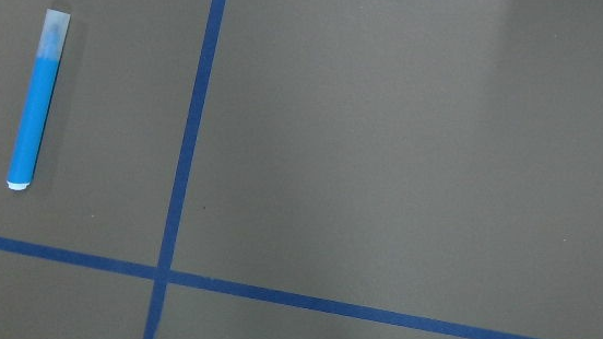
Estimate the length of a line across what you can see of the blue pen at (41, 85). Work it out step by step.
Real size ≈ 13.2 cm
Opposite edges: (17, 189), (59, 11)
Size in pixels = √((59 − 17)² + (189 − 11)²) = 183 px
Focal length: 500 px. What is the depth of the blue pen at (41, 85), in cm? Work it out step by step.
Distance = focal length × real size ÷ size in pixels = 500 × 13.2 ÷ 183 = 36.1 cm
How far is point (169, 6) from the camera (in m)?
0.37
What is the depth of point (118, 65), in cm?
37.3
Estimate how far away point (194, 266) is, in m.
0.38
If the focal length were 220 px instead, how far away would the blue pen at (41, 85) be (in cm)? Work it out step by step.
Distance = focal length × real size ÷ size in pixels = 220 × 13.2 ÷ 183 = 15.9 cm
